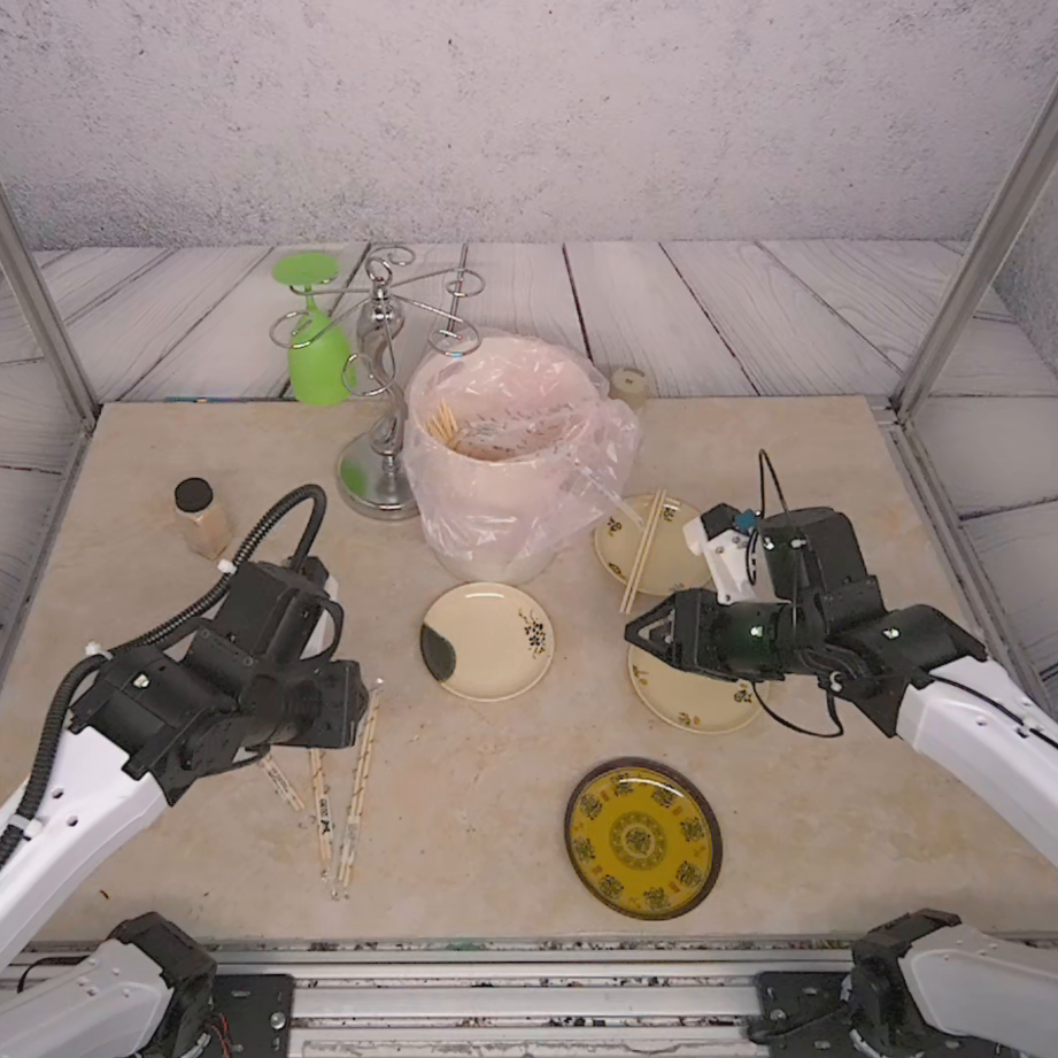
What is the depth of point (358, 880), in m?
0.825
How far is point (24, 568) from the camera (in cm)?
111.1
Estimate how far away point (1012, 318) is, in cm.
104.6
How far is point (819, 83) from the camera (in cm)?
92.8
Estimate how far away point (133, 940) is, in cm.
65.2
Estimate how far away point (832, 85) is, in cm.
93.3
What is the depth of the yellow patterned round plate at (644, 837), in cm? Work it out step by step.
Opposite edges: (590, 891), (698, 783)
True size ~ 15.1 cm
Size in the image = sqrt((698 - 590)**2 + (891 - 783)**2) = 153 px
Focal length ~ 870 px
Depth = focal length * true size / size in the image = 870 * 15.1 / 153 = 85.9 cm
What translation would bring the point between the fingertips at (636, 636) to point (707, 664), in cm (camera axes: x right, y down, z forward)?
3.5, 0.2, -10.2
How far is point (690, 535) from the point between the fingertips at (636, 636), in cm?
10.8
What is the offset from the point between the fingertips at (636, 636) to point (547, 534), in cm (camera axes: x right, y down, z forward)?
-7.4, -8.9, 7.7
